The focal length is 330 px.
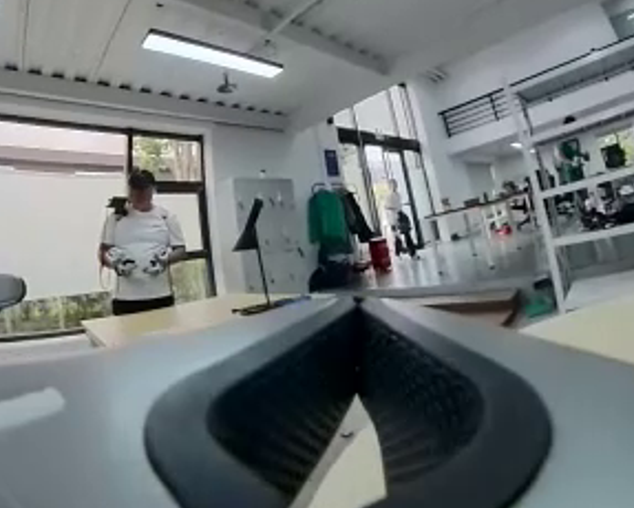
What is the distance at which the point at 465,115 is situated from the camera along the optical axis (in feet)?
15.514

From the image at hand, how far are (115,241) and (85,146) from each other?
1.898 metres

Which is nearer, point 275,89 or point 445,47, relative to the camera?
point 445,47

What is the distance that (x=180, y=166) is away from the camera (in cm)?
388.3

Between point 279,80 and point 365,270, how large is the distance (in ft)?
10.288

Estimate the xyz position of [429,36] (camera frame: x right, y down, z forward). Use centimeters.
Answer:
(112.4, -214.1, 271.2)

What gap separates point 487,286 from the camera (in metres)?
2.993

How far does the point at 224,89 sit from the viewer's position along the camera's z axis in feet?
8.689

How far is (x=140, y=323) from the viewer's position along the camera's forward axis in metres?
1.764

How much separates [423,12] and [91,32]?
9.345 ft

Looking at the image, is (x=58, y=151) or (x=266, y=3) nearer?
(x=266, y=3)

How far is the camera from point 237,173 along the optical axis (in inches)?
161.26

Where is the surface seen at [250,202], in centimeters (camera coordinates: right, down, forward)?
(-73.4, -54.5, 366.9)

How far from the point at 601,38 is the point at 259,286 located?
21.389 ft

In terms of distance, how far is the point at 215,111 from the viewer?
373.7 centimetres

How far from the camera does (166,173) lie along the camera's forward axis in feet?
12.417

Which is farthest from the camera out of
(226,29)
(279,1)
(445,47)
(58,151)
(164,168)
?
(164,168)

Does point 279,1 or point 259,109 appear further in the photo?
point 259,109

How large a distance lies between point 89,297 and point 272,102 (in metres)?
3.097

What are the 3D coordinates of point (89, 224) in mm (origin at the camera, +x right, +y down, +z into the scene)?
(-2467, -177, 3399)

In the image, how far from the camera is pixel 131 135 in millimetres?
3474

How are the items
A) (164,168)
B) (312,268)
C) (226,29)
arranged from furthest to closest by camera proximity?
1. (312,268)
2. (164,168)
3. (226,29)

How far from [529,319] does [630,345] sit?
235.7 centimetres
